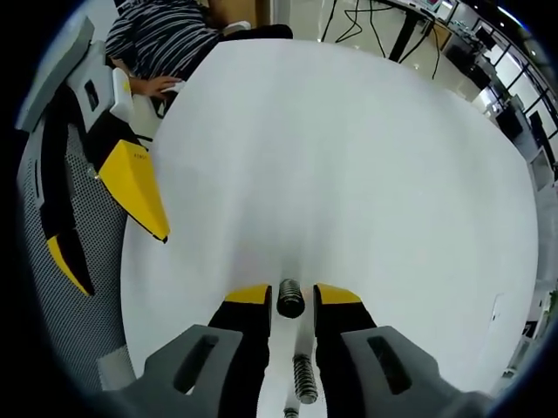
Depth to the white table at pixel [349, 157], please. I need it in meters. 0.175 meters
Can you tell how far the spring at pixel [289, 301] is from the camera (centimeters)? 9.6 centimeters
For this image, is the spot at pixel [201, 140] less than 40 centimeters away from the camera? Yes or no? Yes
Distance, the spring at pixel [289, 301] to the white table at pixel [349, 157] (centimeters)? 14.5 centimeters
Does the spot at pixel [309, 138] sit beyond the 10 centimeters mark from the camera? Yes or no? Yes
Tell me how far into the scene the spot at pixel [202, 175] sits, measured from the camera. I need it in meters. 0.169 meters
